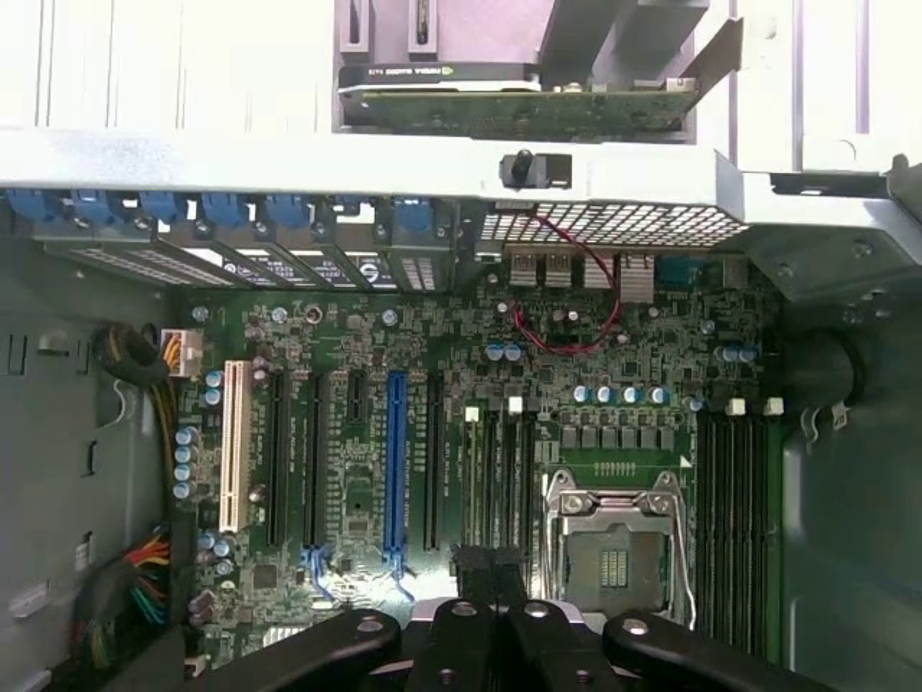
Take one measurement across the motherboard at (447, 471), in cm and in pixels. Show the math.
True span ≈ 28.5 cm
Edge pixels: (177, 479), (720, 463)
Span in pixels = sqrt((720 - 177)^2 + (479 - 463)^2) = 543 px
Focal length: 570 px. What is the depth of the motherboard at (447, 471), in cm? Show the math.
Distance from the camera = focal length * true span / span in pixels = 570 * 28.5 / 543 = 29.9 cm
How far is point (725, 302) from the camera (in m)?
0.310
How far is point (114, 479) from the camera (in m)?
0.257
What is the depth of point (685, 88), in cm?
24.5
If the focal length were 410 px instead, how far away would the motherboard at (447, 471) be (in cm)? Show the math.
Distance from the camera = focal length * true span / span in pixels = 410 * 28.5 / 543 = 21.5 cm
